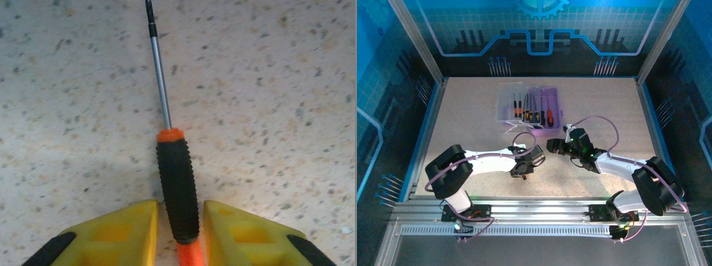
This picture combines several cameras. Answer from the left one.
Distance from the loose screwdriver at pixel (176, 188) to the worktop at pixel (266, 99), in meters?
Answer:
0.051
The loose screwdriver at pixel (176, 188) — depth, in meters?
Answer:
0.080
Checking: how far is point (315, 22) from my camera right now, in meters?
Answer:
0.084
